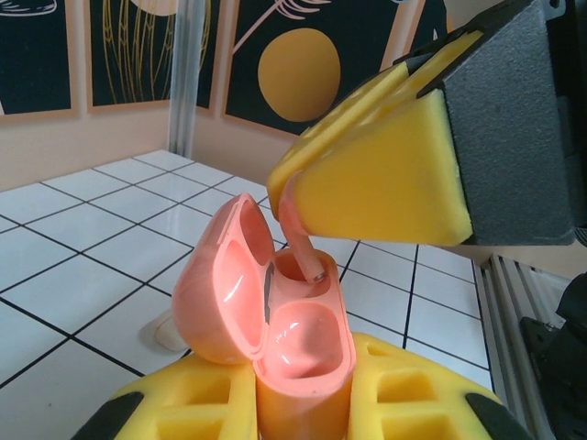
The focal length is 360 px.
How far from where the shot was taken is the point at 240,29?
74.0 centimetres

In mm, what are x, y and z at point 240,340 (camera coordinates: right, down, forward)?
(-9, 22, 66)

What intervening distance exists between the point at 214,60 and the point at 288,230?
79.2 cm

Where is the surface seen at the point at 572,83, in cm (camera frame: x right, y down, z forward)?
(7.4, -3.6, 9.4)

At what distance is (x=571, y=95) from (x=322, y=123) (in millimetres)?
70

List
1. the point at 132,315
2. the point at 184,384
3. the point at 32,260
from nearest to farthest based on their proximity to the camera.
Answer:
the point at 184,384 → the point at 132,315 → the point at 32,260

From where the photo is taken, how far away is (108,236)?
1.610 feet

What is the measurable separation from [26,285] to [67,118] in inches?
12.98

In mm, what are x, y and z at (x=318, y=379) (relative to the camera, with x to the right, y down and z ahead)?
(5, 30, 68)

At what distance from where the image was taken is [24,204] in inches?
20.21

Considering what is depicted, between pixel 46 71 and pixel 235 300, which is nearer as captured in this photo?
pixel 235 300

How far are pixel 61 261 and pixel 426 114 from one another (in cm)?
46.9

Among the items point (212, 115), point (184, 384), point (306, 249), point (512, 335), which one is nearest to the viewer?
point (184, 384)

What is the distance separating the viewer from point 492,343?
18.19 inches

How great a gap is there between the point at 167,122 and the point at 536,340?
2.635ft

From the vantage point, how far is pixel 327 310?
8.5cm

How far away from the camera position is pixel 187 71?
2.606ft

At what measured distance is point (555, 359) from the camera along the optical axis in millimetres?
414

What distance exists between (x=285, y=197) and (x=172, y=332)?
11.60 inches

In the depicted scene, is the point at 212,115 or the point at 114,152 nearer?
the point at 114,152

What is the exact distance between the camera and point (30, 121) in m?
0.54

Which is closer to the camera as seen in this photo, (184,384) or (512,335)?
(184,384)

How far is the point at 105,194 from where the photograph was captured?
0.59 m
